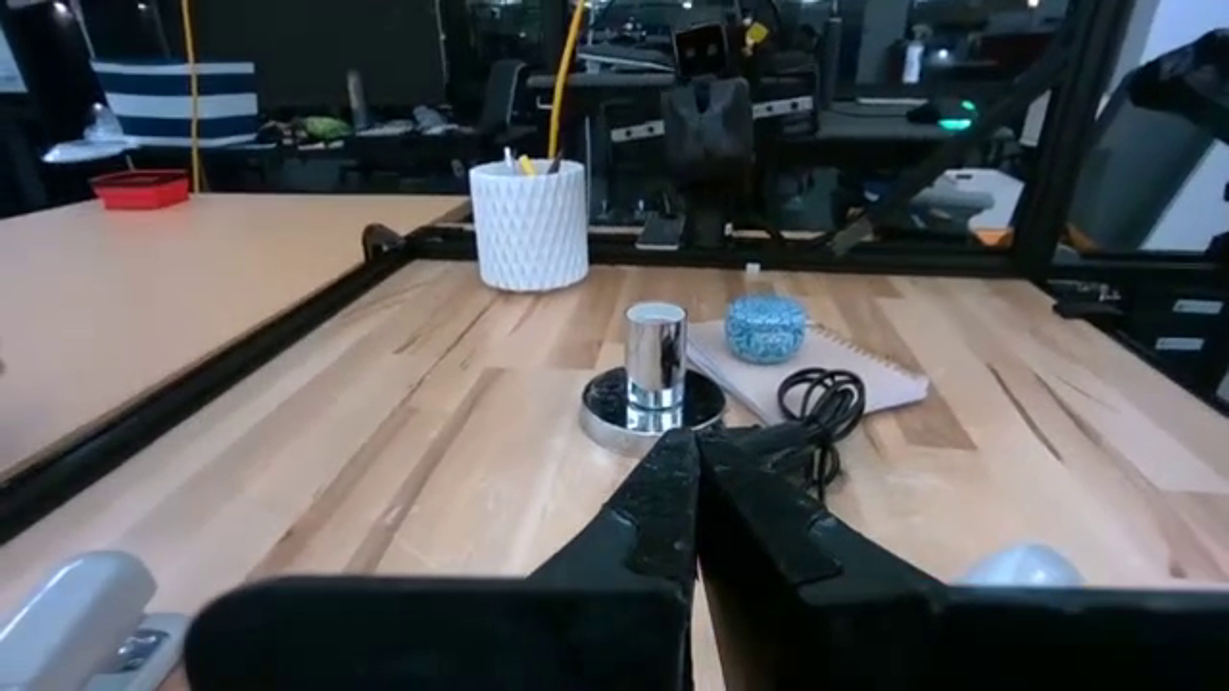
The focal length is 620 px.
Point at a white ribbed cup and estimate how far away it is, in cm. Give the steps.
Position in the image: (530, 214)
Opposite edges: (527, 175), (533, 290)
Size in the image = √((533 - 527)² + (290 - 175)²) = 115 px
Real size ≈ 11.5 cm
Depth = focal length · real size / size in the image = 620 · 11.5 / 115 = 62.0 cm
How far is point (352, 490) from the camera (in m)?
0.355
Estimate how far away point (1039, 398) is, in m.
0.445
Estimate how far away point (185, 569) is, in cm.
29.9
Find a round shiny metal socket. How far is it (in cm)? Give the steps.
Position in the image: (621, 425)
Opposite edges: (580, 409), (720, 416)
Size in the image = √((720 - 580)² + (416 - 409)²) = 140 px
Real size ≈ 9.1 cm
Depth = focal length · real size / size in the image = 620 · 9.1 / 140 = 40.3 cm
